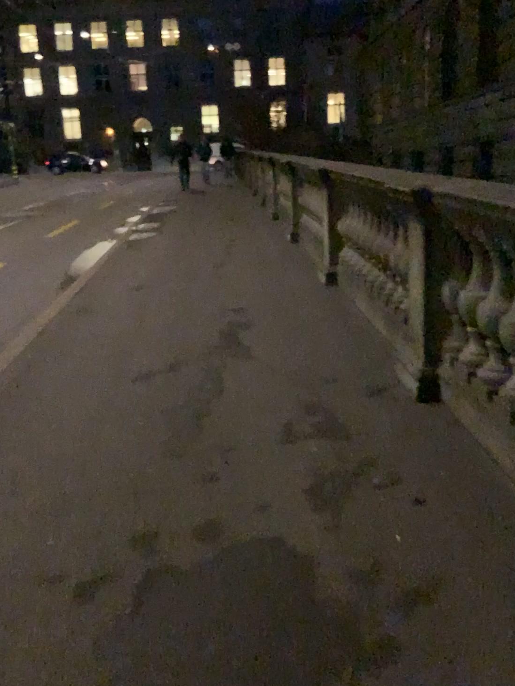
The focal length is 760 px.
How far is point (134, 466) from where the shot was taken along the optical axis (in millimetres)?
3331

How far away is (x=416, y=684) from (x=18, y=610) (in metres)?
1.22

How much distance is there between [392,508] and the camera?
2750 millimetres

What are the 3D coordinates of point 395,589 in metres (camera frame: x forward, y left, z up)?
(2.26, -0.41, -0.74)

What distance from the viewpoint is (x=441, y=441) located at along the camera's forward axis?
129 inches

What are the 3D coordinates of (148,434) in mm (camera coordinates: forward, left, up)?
(3693, 532, -450)

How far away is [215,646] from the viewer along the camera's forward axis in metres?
2.09

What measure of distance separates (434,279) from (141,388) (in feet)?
5.84

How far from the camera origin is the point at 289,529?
267cm

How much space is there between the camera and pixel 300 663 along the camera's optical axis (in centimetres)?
199

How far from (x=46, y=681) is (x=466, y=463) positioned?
1.81 metres

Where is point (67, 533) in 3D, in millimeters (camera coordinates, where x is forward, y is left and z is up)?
(2770, 699, -703)

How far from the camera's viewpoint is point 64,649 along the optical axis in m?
2.12

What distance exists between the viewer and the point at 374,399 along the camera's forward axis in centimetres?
387

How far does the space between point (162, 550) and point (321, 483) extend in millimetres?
725

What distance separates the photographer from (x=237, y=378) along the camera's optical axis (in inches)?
175
